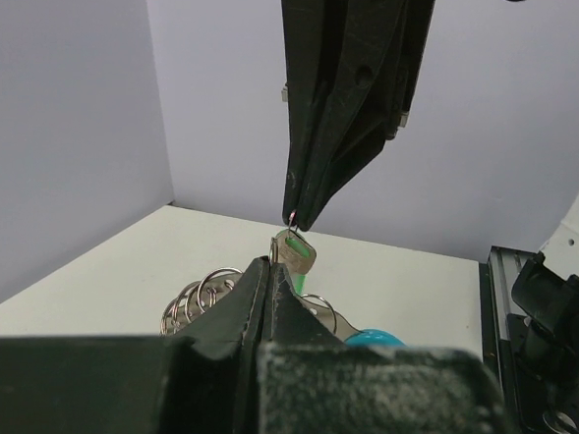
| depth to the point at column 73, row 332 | 54 cm |
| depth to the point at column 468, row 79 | 65 cm |
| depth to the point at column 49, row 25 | 62 cm |
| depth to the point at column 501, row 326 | 55 cm |
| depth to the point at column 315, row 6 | 17 cm |
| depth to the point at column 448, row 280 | 65 cm |
